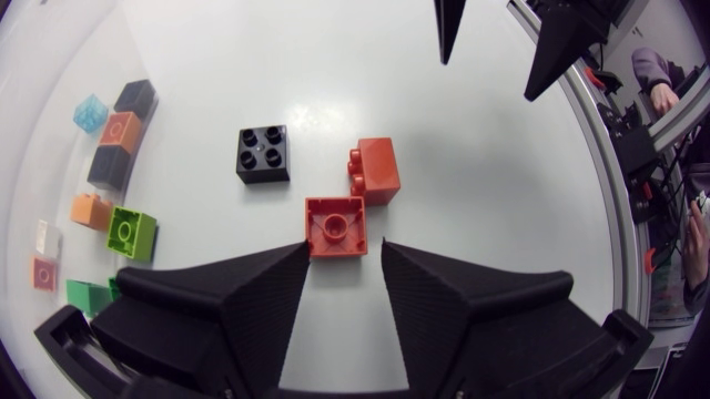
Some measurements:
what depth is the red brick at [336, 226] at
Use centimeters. Roughly 13.4 cm.
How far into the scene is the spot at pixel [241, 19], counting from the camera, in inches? I'd estimate 9.1 in.
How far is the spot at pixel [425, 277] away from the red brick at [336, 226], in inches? Somewhere around 3.0 in.
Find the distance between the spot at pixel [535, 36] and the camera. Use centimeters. Its depth is about 27.3 cm.
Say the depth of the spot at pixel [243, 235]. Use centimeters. Roughly 14.5 cm from the viewpoint.
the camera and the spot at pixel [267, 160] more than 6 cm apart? yep
